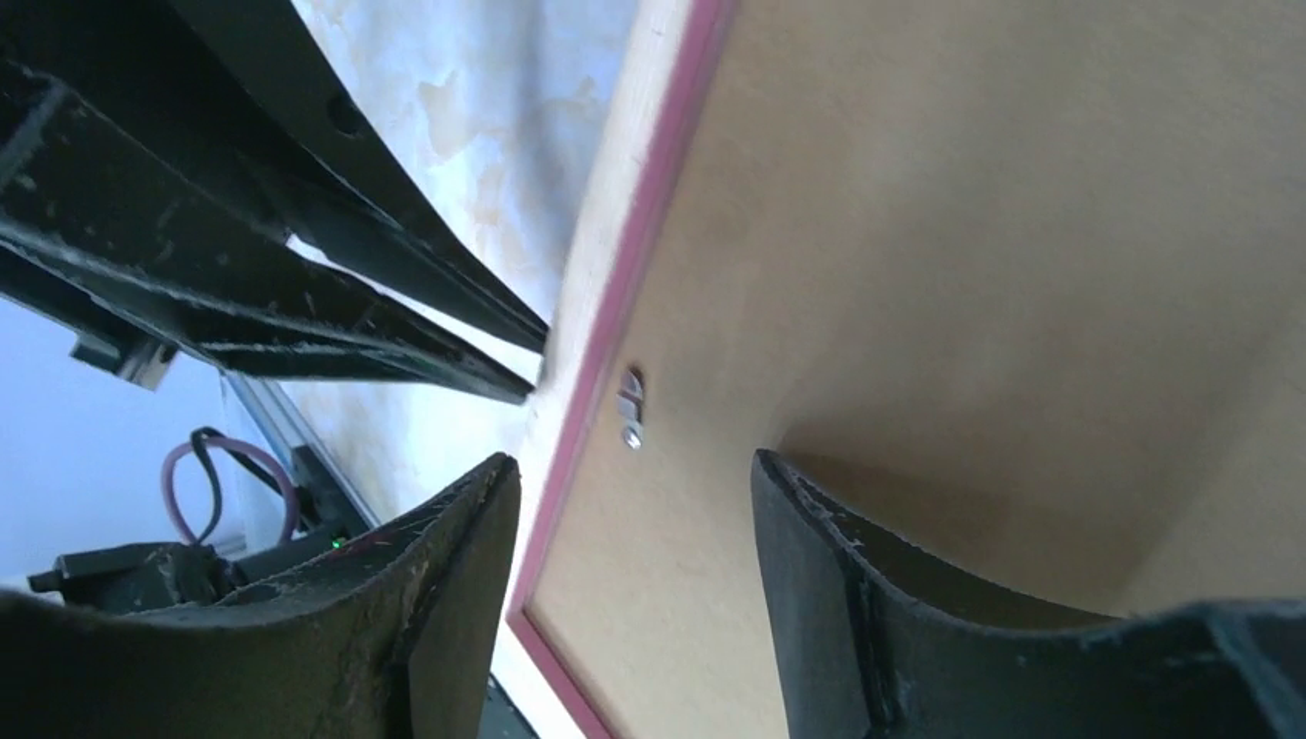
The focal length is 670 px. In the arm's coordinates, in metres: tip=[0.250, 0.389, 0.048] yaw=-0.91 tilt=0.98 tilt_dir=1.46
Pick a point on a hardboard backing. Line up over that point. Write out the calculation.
Hardboard backing: at (967, 304)
Going straight down, the gripper lands at: (708, 440)
Error right in the image ~ 0.057 m
Error up in the image ~ 0.041 m
Image right, in the arm's axes = (cos(yaw), sin(yaw)) = (cos(-0.91), sin(-0.91)) = (0.614, -0.790)
Image up, in the arm's axes = (-sin(yaw), cos(yaw)) = (0.790, 0.614)
Move = error right * image right + error up * image up = 0.057 * (0.614, -0.790) + 0.041 * (0.790, 0.614) = (0.067, -0.020) m
Goal = tip + move = (0.250, 0.389) + (0.067, -0.020) = (0.317, 0.369) m
Length of the move = sqrt(0.067**2 + (-0.020)**2) = 0.070 m
Lined up before moving (within 0.02 m)? 0.070 >= 0.02, so no
